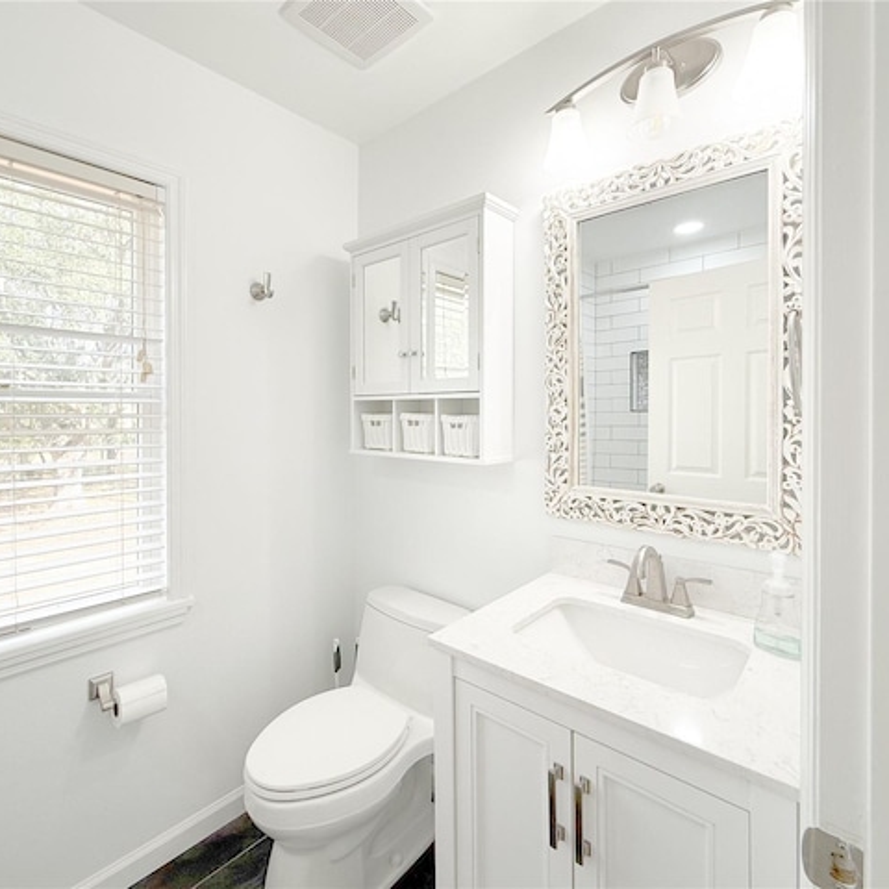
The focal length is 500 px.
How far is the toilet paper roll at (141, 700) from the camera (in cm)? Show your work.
Opposite edges: (115, 708), (168, 690)
True span ~ 15.8 cm
Span in the image = sqrt((168 - 115)**2 + (708 - 690)**2) = 56 px
Depth = focal length * true span / span in the image = 500 * 15.8 / 56 = 141.1 cm
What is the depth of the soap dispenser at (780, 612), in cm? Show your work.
Opposite edges: (775, 551), (778, 656)
True span ~ 22.0 cm
Span in the image = sqrt((778 - 775)**2 + (656 - 551)**2) = 105 px
Depth = focal length * true span / span in the image = 500 * 22.0 / 105 = 104.8 cm
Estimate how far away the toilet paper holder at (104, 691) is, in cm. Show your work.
Opposite edges: (104, 673), (105, 712)
True span ~ 10.9 cm
Span in the image = sqrt((105 - 104)**2 + (712 - 673)**2) = 39 px
Depth = focal length * true span / span in the image = 500 * 10.9 / 39 = 139.7 cm
